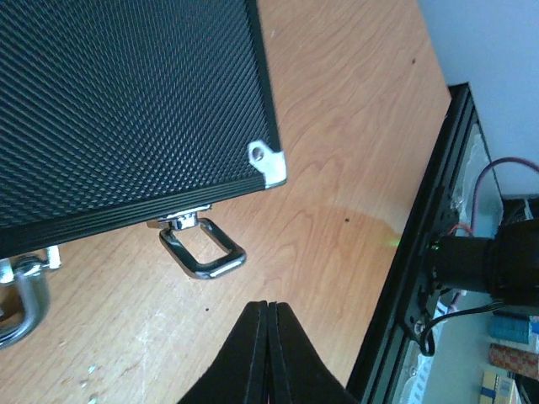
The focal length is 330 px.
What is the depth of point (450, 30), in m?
0.476
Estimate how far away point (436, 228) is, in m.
0.409
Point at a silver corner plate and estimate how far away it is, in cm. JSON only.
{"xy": [268, 164], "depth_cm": 14.4}
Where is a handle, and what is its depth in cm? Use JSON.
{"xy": [17, 299], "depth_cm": 13.3}
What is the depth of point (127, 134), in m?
0.106
